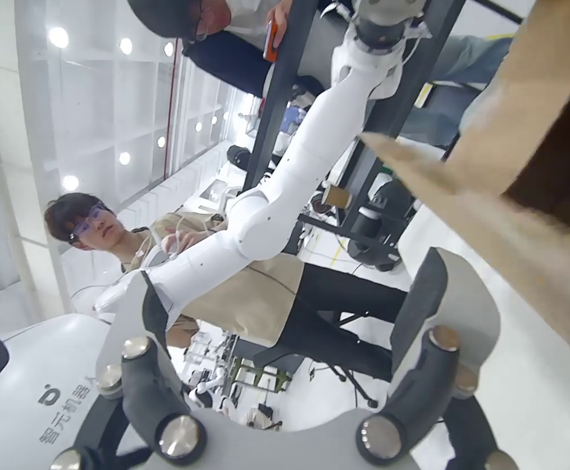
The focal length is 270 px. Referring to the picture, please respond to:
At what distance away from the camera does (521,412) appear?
0.270m

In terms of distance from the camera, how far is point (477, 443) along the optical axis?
0.207ft

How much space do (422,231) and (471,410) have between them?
0.585 m

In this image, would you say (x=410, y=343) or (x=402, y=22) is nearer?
(x=410, y=343)

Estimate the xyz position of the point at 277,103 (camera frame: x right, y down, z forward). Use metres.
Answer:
(-0.025, -0.353, 0.745)

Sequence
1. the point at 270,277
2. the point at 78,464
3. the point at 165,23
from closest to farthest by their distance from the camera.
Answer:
the point at 78,464 → the point at 165,23 → the point at 270,277

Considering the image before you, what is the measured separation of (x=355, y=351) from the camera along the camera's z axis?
3.088 ft

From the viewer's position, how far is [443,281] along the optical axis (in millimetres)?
82

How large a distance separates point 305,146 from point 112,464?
0.414m

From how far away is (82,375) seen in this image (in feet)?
1.009

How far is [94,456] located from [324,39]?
1.076 metres

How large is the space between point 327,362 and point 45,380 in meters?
0.845

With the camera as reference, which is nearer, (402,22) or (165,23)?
(402,22)

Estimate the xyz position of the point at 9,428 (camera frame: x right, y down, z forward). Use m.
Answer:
(-0.271, 0.190, 0.245)

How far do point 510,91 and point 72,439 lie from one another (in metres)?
0.534

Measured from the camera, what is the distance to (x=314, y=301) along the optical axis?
97.3 cm

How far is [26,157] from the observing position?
3.045 meters

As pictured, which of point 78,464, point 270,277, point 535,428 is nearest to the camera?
point 78,464

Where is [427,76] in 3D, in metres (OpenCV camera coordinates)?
(0.337, -0.375, 0.621)

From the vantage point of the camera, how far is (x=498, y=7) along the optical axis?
668mm

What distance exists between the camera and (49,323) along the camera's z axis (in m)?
0.382

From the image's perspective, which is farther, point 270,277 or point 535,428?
point 270,277
